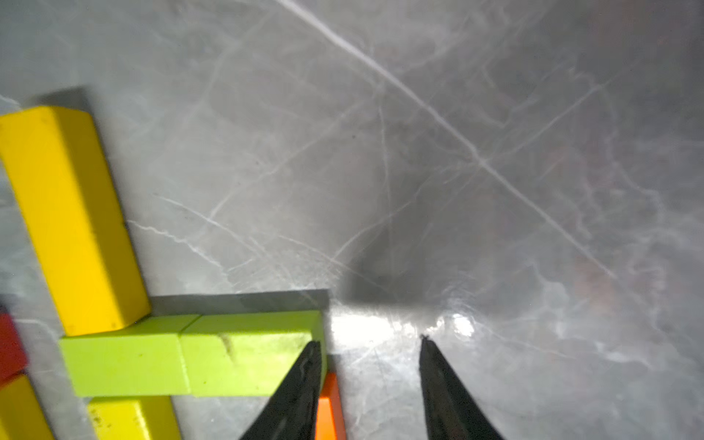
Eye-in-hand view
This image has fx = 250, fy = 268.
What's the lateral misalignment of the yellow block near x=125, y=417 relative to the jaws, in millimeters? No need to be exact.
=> Left by 114 millimeters.
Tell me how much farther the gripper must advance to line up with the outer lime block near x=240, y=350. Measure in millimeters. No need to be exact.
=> 10 millimeters.
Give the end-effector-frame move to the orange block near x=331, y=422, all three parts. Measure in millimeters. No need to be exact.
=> Left by 13 millimeters; down by 40 millimeters; back by 2 millimeters.
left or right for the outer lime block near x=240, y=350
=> Left.
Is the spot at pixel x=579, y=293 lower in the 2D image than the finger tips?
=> No.
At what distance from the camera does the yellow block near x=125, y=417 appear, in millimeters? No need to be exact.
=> 120 millimeters.
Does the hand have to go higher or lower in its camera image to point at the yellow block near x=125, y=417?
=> Down.
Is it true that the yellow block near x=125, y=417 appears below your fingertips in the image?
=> Yes.
